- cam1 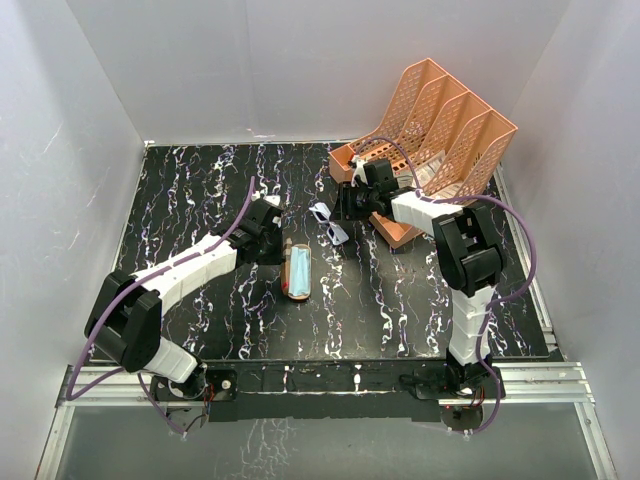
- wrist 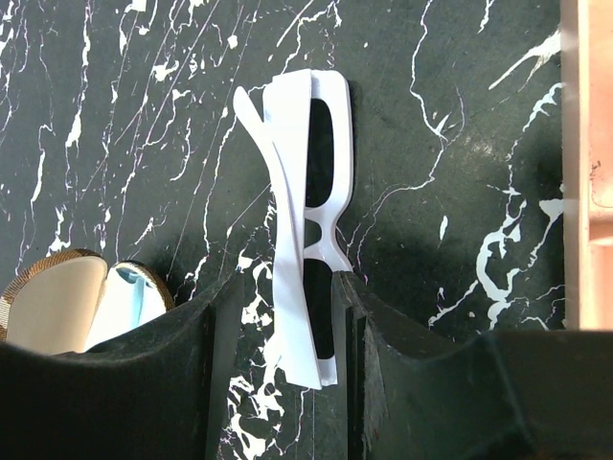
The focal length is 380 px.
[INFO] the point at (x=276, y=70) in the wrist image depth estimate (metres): 0.19
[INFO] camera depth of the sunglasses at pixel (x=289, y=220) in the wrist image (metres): 0.16
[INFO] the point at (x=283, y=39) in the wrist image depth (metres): 0.18
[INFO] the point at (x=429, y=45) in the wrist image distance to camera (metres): 0.15
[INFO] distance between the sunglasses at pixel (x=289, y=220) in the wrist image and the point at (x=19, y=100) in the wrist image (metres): 0.29
